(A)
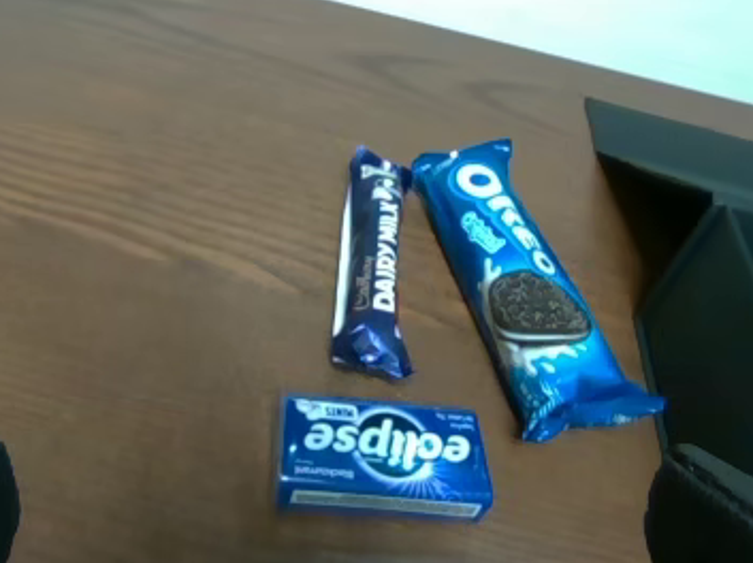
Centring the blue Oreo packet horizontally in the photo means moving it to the left.
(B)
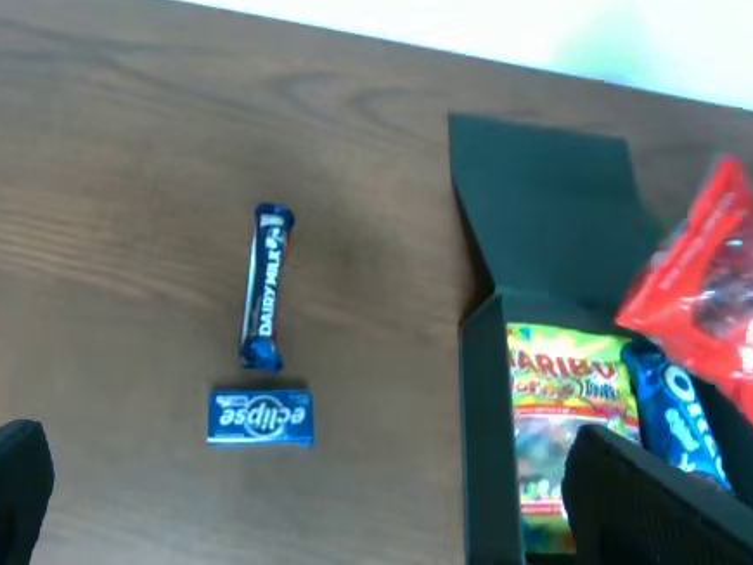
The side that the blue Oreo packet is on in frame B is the left.
